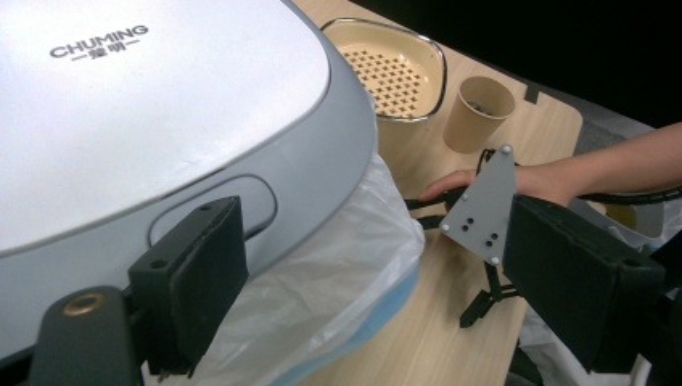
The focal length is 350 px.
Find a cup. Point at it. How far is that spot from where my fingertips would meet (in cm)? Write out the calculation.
Where the fingertips would meet: pixel (371, 216), depth ≈ 11.4 cm
Cup: pixel (476, 124), depth ≈ 43.4 cm
Forward = object depth - fingertip depth = 43.4 - 11.4 = 32.0 cm
Right of the fingertips ≈ 15.9 cm
Down from the fingertips ≈ -9.3 cm
Straight-line distance = √(forward² + right² + down²) = √(32.0² + 15.9² + (-9.3)²) = 36.9 cm
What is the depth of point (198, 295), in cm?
7.0
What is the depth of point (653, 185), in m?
0.36
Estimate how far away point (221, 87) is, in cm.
14.2
